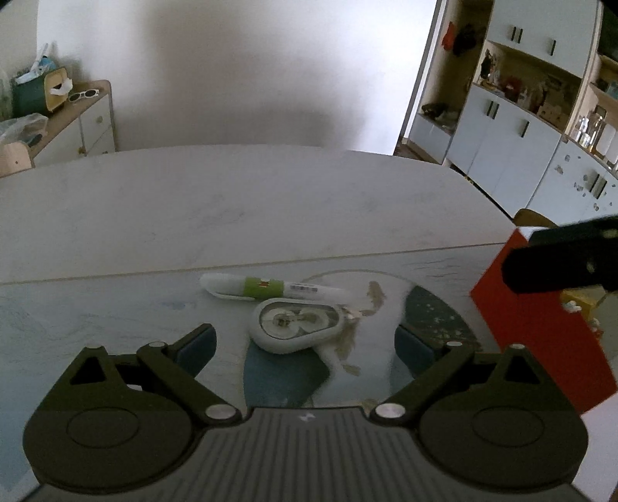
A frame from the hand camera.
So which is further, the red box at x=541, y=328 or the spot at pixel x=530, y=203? That's the spot at pixel x=530, y=203.
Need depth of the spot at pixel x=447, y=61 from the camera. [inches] I'd say 82.8 in.
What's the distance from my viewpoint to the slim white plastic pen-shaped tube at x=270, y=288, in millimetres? Roughly 259 mm.
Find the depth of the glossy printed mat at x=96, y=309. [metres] About 0.219 m.
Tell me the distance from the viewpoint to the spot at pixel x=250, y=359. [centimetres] I'd say 21.9 cm.
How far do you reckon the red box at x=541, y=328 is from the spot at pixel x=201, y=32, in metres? Approximately 1.164 m.
